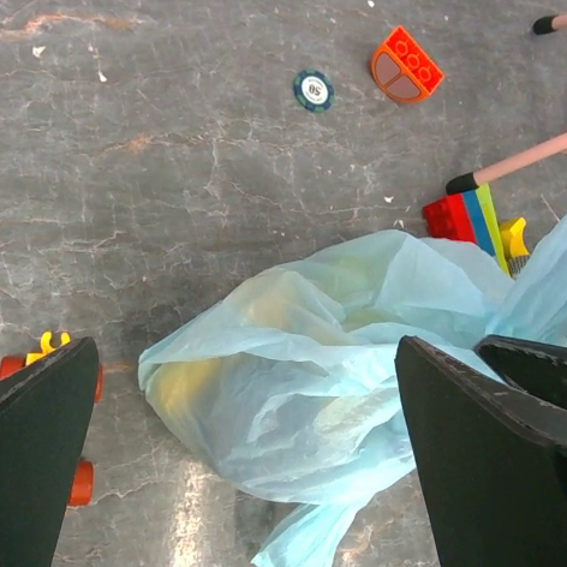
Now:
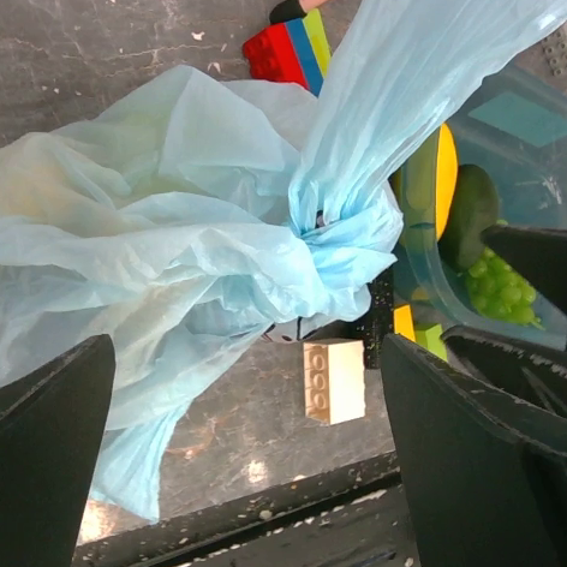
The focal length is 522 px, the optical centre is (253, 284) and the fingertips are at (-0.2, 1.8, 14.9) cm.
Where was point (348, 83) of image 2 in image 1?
[552, 259]
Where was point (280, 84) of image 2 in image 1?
[459, 243]
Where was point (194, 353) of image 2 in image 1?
[392, 449]
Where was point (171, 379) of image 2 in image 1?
[372, 466]
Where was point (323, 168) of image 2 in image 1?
[521, 318]
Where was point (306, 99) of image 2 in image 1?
[484, 257]
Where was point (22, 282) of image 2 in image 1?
[276, 372]
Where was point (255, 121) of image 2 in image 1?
[457, 277]
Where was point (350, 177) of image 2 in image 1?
[543, 326]
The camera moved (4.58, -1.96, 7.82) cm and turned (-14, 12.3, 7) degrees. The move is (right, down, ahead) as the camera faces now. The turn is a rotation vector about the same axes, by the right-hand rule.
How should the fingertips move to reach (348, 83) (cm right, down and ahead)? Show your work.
Match in image 1: (552, 259)
Lens distortion: small
Without the rotation = (552, 259) rotated by (14, -12.3, -7) degrees = (415, 107)
Disparity in x = 415 - 348 = 67 px
Pixels from centre = 415 - 253 = 162 px
Depth = (focal length * move right - pixels from centre * move ahead) / disparity = (522 * 4.58 - 162 * 7.82) / 67 = (2390.76 - 1266.84) / 67 = 1123.92 / 67 = 16.8 cm
Right of the camera = (x - centre x) * depth / focal length = (348 - 253) * 16.8 / 522 = 3.1 cm
Down from the camera = (y - centre y) * depth / focal length = (83 - 284) * 16.8 / 522 = -6.5 cm
Offset = (right, down, depth) - fingertips = (3.1, -6.5, 16.8) - (-0.2, 1.8, 14.9) = (3.3, -8.3, 1.9) cm
If I closed now, would that point be between the fingertips? no
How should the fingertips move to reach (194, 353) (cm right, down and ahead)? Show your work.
Match in image 1: (392, 449)
Lens distortion: small
Without the rotation = (392, 449) rotated by (14, -12.3, -7) degrees = (283, 303)
Disparity in x = 283 - 194 = 89 px
Pixels from centre = 283 - 253 = 30 px
Depth = (focal length * move right - pixels from centre * move ahead) / disparity = (522 * 4.58 - 30 * 7.82) / 89 = (2390.76 - 234.6) / 89 = 2156.16 / 89 = 24.2 cm
Right of the camera = (x - centre x) * depth / focal length = (194 - 253) * 24.2 / 522 = -2.7 cm
Down from the camera = (y - centre y) * depth / focal length = (353 - 284) * 24.2 / 522 = 3.2 cm
Offset = (right, down, depth) - fingertips = (-2.7, 3.2, 24.2) - (-0.2, 1.8, 14.9) = (-2.5, 1.4, 9.3) cm
If I closed now, would that point be between the fingertips? no
